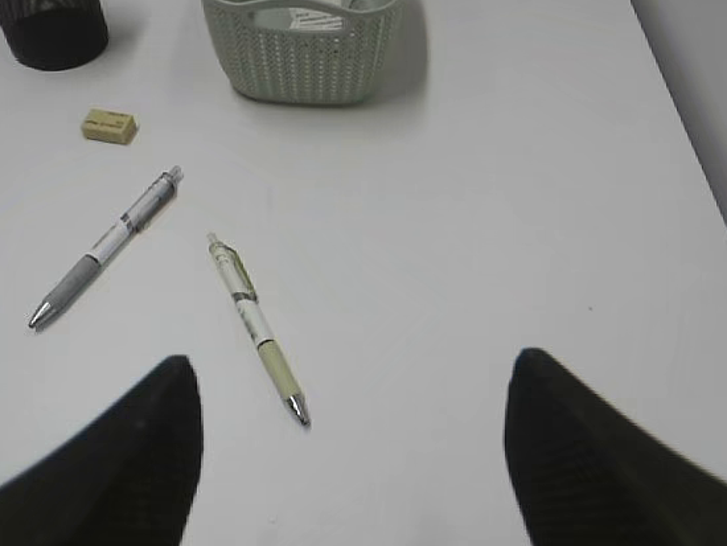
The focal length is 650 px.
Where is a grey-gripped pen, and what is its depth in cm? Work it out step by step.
Location: (102, 247)
Edges: (31, 329), (180, 171)
Apparent span = sqrt((180 - 31)^2 + (329 - 171)^2) = 217 px
Physical span: about 14.5 cm
Distance from the camera = focal length * physical span / apparent span = 650 * 14.5 / 217 = 43.4 cm
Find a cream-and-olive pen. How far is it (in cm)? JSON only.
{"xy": [255, 328], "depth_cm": 37.9}
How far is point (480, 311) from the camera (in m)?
0.405
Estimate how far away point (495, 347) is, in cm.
39.0
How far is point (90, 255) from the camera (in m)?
0.403
